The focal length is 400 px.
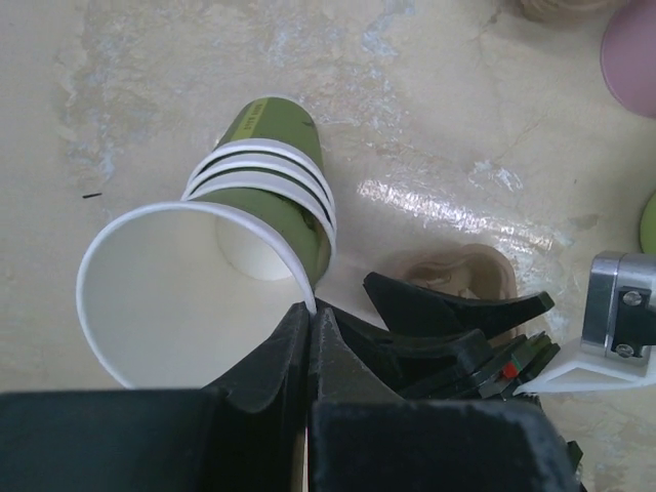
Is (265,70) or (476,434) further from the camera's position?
(265,70)

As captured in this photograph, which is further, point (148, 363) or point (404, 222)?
point (404, 222)

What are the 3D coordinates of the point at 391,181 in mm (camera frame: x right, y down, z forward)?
(48, -57, 341)

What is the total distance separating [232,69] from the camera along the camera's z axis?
0.333 metres

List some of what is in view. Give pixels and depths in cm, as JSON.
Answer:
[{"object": "top cup", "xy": [183, 287], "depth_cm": 17.9}]

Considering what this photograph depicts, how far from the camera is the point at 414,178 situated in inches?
13.42

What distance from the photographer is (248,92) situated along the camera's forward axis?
33.5cm

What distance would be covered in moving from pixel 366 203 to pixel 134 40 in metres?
0.238

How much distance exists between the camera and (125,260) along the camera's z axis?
0.486 feet

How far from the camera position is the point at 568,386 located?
0.524 ft

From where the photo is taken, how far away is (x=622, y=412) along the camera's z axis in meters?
0.358

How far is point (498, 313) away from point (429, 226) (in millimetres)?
122

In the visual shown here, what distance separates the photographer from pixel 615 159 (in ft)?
1.111

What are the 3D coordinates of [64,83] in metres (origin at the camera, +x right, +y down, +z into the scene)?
(-0.229, -0.140, 0.334)

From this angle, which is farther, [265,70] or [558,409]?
[558,409]

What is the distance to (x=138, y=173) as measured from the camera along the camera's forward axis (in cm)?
34.1

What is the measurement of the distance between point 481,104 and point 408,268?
0.156 metres

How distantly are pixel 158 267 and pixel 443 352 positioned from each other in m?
0.120
